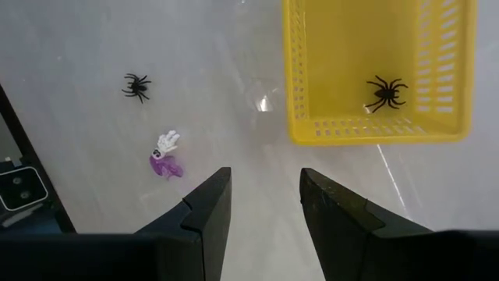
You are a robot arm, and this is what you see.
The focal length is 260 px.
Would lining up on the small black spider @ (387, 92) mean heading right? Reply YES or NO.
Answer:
YES.
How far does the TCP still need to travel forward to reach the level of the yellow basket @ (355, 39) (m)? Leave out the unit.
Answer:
0.132
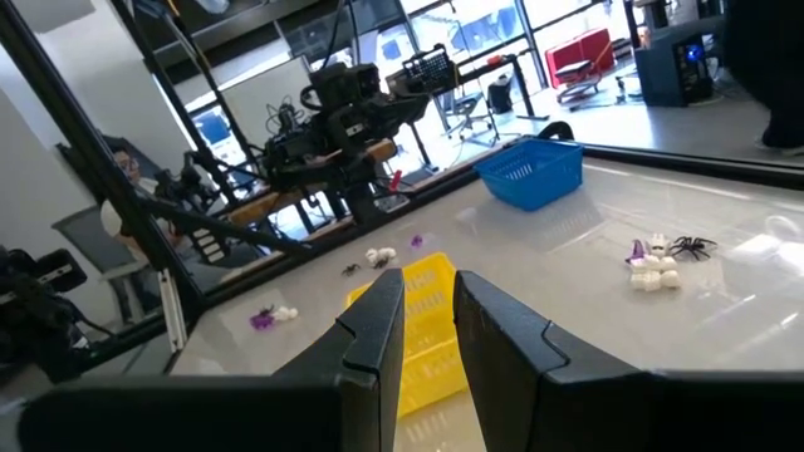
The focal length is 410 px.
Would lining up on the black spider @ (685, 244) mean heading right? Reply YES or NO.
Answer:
YES.
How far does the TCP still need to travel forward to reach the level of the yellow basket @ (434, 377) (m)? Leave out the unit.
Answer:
0.146
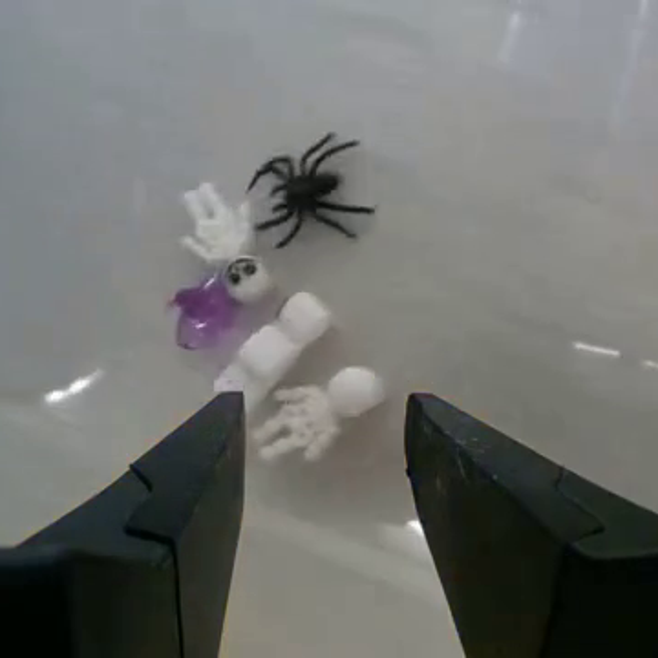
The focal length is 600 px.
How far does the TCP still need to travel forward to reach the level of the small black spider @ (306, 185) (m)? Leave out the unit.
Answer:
0.068
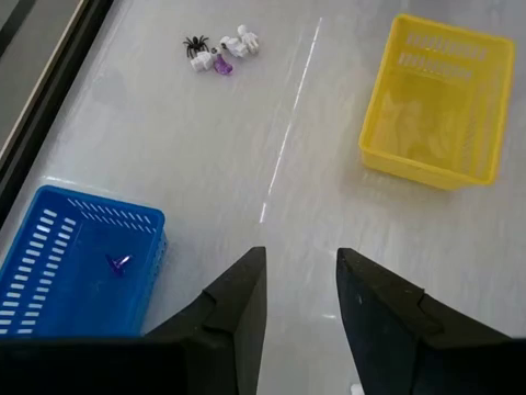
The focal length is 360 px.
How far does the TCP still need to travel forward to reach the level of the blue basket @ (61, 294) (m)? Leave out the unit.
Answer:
0.173
